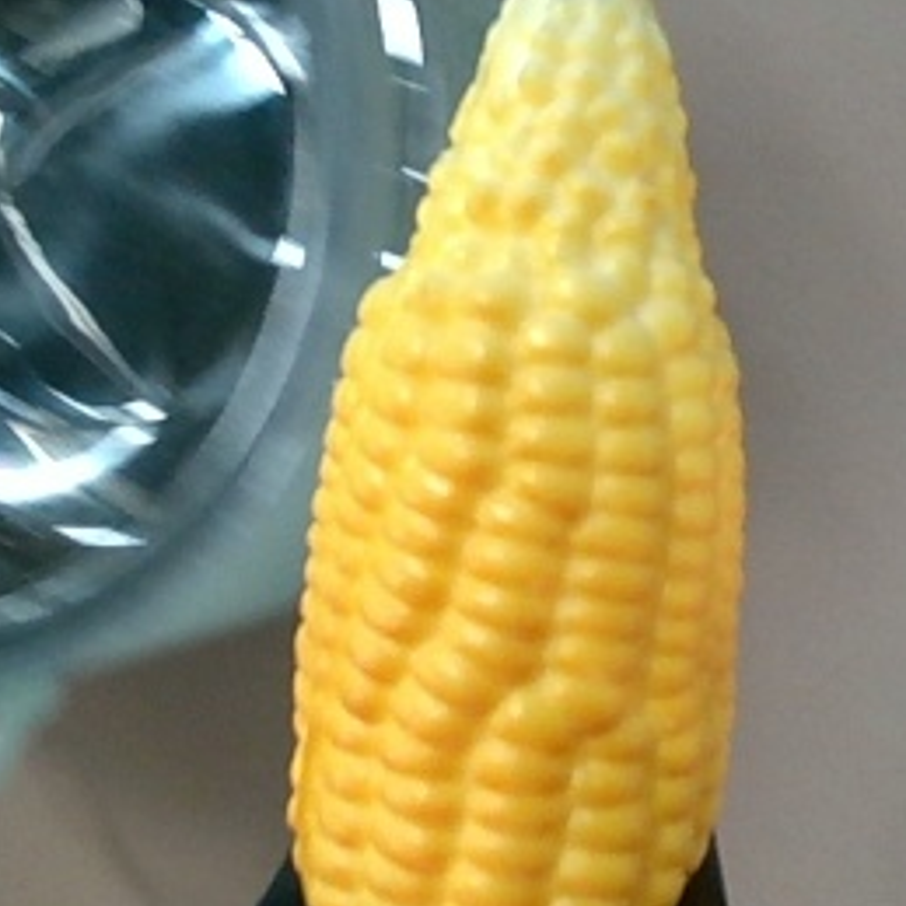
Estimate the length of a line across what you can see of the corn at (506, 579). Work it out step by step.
Physical size ~ 4.0 cm
Edge pixels: (309, 570), (735, 591)
Apparent size = sqrt((735 - 309)**2 + (591 - 570)**2) = 427 px
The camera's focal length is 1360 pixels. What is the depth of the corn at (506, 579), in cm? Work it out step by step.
Depth = focal length * physical size / apparent size = 1360 * 4.0 / 427 = 12.7 cm
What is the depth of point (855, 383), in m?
0.366
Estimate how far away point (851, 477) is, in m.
0.366
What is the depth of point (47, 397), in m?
0.350
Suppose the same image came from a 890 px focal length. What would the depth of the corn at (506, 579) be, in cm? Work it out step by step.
Depth = focal length * physical size / apparent size = 890 * 4.0 / 427 = 8.3 cm
